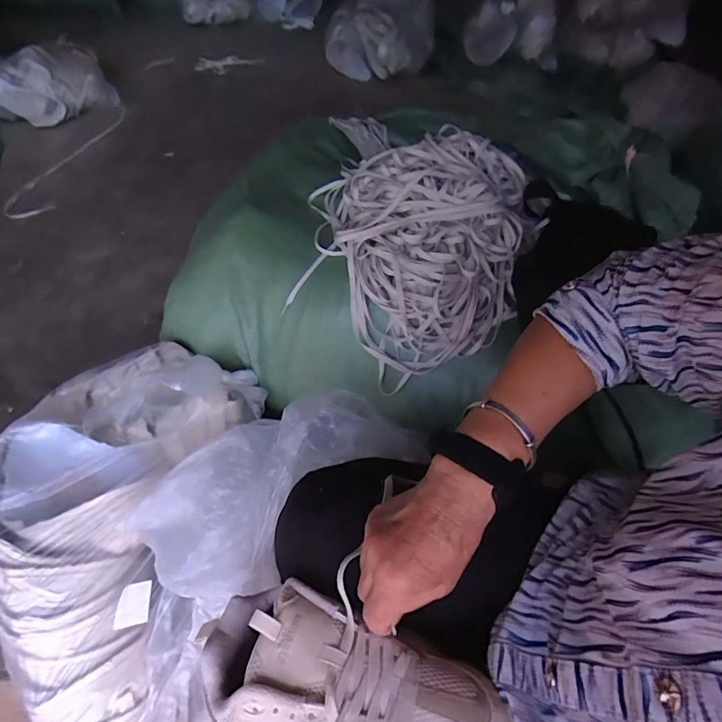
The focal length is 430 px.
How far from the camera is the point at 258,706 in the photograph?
0.29 m

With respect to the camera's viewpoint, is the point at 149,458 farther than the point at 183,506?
Yes

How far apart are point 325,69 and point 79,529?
2.45 meters

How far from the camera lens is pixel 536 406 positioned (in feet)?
1.02

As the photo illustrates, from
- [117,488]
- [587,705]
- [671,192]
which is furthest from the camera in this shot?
[671,192]

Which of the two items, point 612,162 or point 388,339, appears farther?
point 612,162

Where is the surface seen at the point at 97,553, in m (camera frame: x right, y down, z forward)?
(-0.343, 0.250, 0.577)

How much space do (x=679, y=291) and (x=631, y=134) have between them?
80.8 cm

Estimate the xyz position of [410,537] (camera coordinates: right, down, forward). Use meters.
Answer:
(0.034, 0.120, 0.295)

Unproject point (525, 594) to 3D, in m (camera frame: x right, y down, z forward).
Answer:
(0.129, 0.183, 0.336)

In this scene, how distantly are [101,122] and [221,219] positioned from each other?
145.7 centimetres

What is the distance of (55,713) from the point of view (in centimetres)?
52.2

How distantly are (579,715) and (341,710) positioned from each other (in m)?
0.15

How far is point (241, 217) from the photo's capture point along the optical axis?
735 mm

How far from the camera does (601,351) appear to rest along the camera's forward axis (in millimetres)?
302

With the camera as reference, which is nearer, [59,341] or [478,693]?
[478,693]

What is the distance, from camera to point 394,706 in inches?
11.78

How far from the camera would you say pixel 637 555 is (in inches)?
9.45

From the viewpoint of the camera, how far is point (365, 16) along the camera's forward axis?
2014 mm

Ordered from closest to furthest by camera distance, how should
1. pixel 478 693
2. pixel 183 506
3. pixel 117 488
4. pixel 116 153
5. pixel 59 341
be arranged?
pixel 478 693
pixel 183 506
pixel 117 488
pixel 59 341
pixel 116 153

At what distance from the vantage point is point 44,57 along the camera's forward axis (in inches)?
63.04

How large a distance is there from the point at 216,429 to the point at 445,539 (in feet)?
1.52

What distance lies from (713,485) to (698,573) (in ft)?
0.18
